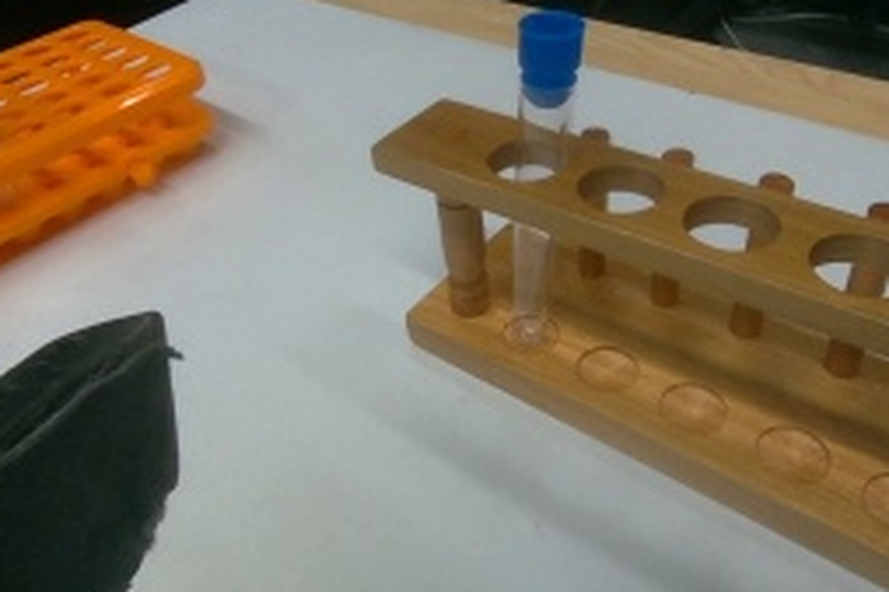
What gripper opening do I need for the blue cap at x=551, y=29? 1.4 centimetres.
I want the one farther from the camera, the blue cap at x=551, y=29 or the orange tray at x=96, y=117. The orange tray.
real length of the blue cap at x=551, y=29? 2.2 centimetres.
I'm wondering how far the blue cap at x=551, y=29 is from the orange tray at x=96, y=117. 25.5 centimetres.
